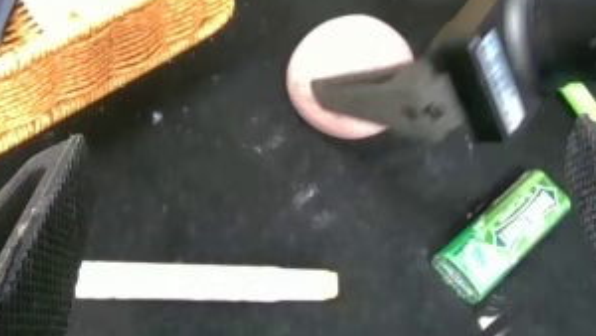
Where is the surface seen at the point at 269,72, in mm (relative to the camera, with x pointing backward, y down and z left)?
(-369, -55, 17)

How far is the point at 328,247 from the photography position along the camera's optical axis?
1.089 ft

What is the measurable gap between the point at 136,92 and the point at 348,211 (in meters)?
0.132

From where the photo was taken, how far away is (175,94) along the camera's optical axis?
0.351 meters

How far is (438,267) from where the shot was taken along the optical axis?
1.107ft

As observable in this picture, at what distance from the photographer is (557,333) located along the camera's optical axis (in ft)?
1.107

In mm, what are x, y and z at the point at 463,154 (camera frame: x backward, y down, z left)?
(-373, -8, -95)

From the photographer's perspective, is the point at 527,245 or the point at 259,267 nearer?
the point at 259,267

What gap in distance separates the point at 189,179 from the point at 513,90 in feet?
0.546

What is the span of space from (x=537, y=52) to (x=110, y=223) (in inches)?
8.20

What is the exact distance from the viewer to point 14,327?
85 mm

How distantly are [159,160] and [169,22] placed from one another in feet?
0.235

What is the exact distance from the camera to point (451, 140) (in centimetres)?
37.5

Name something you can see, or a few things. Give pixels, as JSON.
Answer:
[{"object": "ball", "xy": [338, 64]}]

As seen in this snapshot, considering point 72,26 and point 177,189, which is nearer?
point 72,26

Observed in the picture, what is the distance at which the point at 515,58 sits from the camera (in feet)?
0.797

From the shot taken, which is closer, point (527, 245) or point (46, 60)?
point (46, 60)

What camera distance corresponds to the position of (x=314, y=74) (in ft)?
1.107
